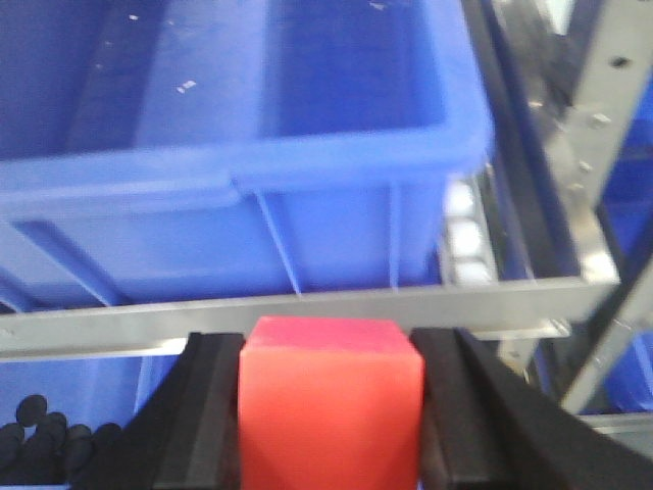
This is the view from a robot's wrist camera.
**Estimate the camera's range to the perforated upright post near (603, 92).**
Approx. 38.0 centimetres.

**Tell me how far into the scene the red block near (329, 399) sits, measured from the camera.**
Approx. 9.5 centimetres.

**In the actual world, the red block near (329, 399) is how far from the steel rail near (306, 305)?**
Approx. 26.4 centimetres.

**how about the steel rail near (306, 305), is it farther than 54 centimetres from the camera
(yes/no)**
No.

**Less than 60 centimetres from the camera: is that where the surface at (636, 288) is? (yes/no)**
Yes.

**How much distance separates the camera from the surface at (381, 377)?**
Approx. 9.4 centimetres.

**Give me the depth of the surface at (174, 21).**
Approx. 56.7 centimetres.

